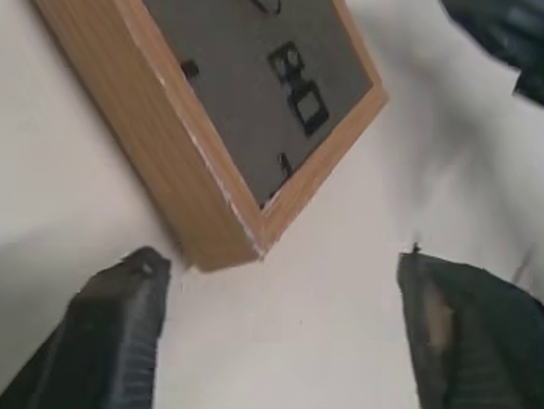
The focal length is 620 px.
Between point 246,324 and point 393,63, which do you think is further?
point 393,63

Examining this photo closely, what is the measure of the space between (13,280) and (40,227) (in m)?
0.01

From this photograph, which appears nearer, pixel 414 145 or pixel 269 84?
pixel 269 84

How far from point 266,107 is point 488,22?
0.460ft

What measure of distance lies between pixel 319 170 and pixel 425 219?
13.1 centimetres

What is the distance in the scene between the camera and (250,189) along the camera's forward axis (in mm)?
159

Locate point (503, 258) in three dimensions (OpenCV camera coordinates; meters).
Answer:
(0.138, 0.033, 0.379)

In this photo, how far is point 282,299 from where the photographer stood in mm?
202

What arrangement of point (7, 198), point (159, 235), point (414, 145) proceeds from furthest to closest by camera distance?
point (414, 145) → point (159, 235) → point (7, 198)

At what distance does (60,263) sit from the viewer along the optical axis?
0.446 ft

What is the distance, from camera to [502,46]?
275 mm

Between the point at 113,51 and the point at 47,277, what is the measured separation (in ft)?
0.18

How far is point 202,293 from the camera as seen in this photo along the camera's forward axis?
173 mm

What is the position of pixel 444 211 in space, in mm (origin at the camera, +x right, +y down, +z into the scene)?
(88, 4, 327)

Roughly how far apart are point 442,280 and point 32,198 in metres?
0.09

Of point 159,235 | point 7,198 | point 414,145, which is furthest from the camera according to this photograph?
point 414,145

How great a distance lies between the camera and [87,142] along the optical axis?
15.2cm

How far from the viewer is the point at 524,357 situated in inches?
2.81

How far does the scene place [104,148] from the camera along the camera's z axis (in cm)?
15.6

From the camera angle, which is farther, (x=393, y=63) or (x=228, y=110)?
(x=393, y=63)

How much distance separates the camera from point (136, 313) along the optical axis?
0.08 meters

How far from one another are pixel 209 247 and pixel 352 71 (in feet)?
0.33

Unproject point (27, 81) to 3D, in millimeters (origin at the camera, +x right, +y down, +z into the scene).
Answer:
(-57, -29, 141)
